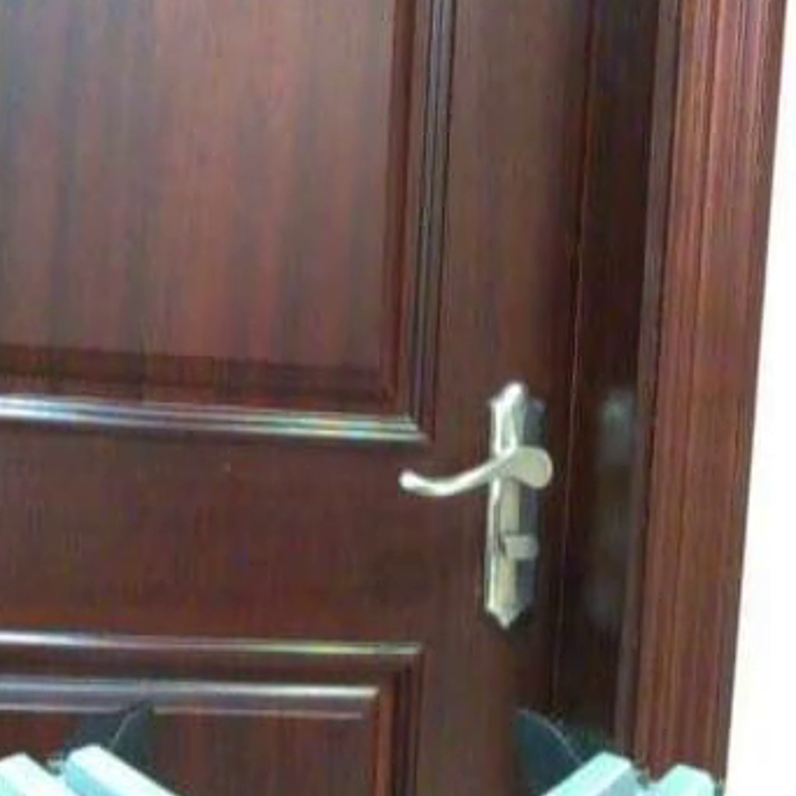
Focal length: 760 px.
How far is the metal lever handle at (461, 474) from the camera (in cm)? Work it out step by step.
Physical span: about 12.3 cm
Endpoints: (401, 480), (553, 465)
Span in pixels = sqrt((553 - 401)^2 + (480 - 465)^2) = 153 px
Distance = focal length * physical span / span in pixels = 760 * 12.3 / 153 = 61.1 cm
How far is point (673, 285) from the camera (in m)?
0.533
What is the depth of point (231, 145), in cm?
62.2
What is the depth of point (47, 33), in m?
0.610
